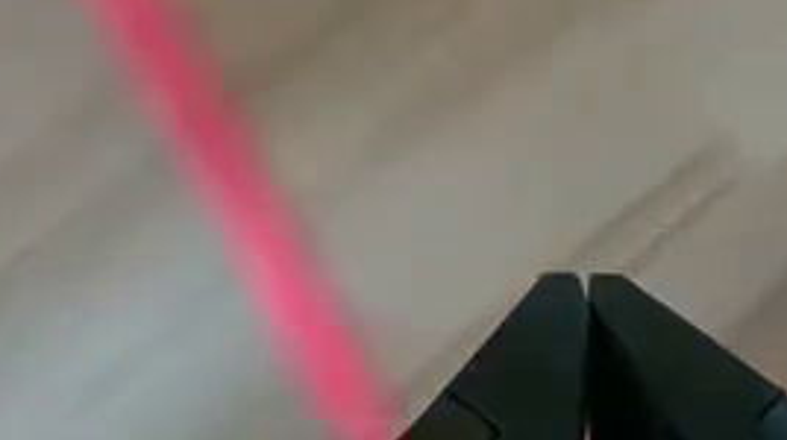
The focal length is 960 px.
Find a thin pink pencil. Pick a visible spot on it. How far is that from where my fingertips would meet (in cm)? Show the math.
Where the fingertips would meet: at (599, 324), depth ~ 11.0 cm
Thin pink pencil: at (168, 60), depth ~ 16.6 cm
Ahead = object depth - fingertip depth = 16.6 - 11.0 = 5.6 cm
Right of the fingertips ~ -7.0 cm
Down from the fingertips ~ -3.6 cm
Distance = sqrt(ahead**2 + right**2 + down**2) = sqrt(5.6**2 + (-7.0)**2 + (-3.6)**2) = 9.7 cm
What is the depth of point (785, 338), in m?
0.18
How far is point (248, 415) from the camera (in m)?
0.18
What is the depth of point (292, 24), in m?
0.17
